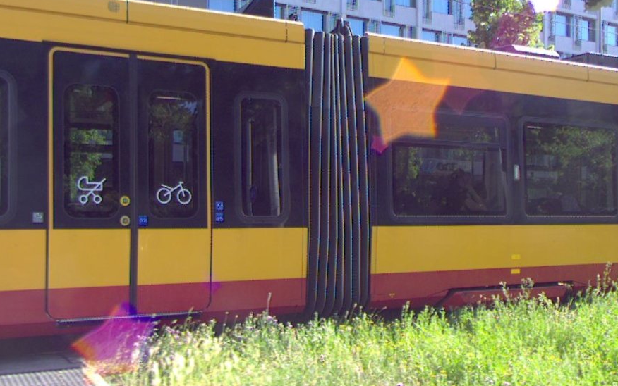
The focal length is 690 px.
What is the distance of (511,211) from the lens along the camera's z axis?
8.68 m

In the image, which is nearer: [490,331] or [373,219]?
[490,331]

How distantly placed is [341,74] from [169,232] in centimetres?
266

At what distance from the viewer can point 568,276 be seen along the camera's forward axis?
9.26 metres

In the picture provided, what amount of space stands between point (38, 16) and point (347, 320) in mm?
4133

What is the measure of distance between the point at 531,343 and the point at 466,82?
10.3 ft

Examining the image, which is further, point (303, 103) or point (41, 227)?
point (303, 103)

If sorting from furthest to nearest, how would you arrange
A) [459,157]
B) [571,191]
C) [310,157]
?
[571,191] → [459,157] → [310,157]

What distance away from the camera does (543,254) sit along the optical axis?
903 cm

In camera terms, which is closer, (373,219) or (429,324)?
(429,324)

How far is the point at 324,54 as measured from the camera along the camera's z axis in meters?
7.46

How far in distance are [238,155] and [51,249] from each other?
6.67 feet

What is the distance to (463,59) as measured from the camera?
27.9 feet

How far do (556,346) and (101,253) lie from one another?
4.55 m

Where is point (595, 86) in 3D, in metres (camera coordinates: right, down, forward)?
(3.90, -1.39, 9.57)

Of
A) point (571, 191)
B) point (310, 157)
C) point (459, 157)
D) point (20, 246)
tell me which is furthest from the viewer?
point (571, 191)

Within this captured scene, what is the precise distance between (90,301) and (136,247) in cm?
61

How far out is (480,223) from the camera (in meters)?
8.46

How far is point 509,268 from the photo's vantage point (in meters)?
8.72

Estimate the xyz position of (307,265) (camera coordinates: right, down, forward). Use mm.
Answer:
(-21, 740, 7273)

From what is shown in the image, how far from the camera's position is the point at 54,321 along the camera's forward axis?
19.7 ft

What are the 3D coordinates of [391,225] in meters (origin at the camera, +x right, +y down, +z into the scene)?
(0.92, 0.35, 7.82)

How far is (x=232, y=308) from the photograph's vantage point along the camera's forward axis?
23.0 feet
